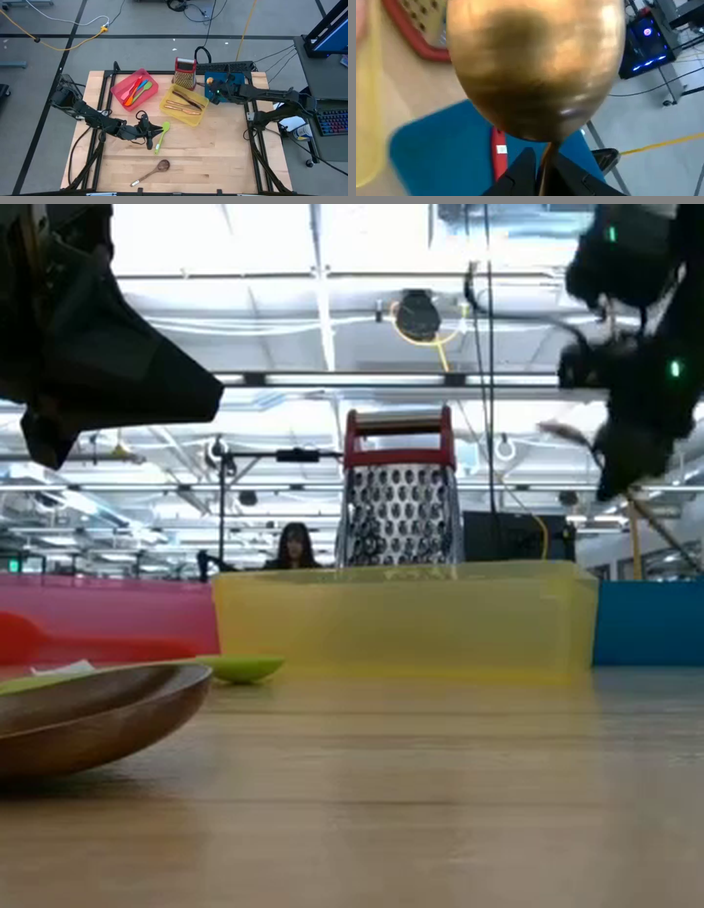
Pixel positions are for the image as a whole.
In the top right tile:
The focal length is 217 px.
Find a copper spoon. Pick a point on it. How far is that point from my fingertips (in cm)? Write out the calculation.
Where the fingertips would meet: pixel (538, 155), depth ≈ 10.9 cm
Copper spoon: pixel (534, 63), depth ≈ 6.2 cm
Ahead = object depth − fingertip depth = 6.2 − 10.9 = -4.7 cm
Right of the fingertips ≈ -0.6 cm
Down from the fingertips ≈ -3.4 cm
Straight-line distance = √(ahead² + right² + down²) = √((-4.7)² + (-0.6)² + (-3.4)²) = 5.8 cm
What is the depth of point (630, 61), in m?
2.143
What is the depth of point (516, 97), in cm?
6.6
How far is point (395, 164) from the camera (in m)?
0.158
